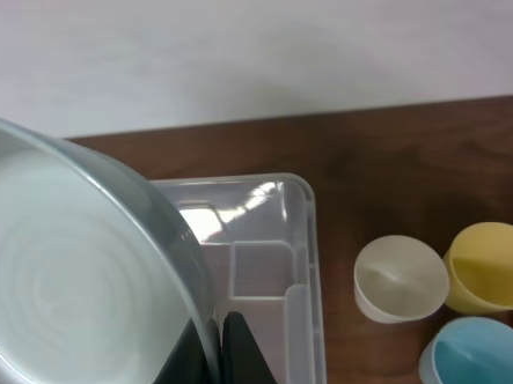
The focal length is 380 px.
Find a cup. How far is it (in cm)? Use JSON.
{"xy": [400, 273], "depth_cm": 34.3}
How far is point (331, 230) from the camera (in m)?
0.45
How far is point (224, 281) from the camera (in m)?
0.44
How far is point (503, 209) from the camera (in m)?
0.42
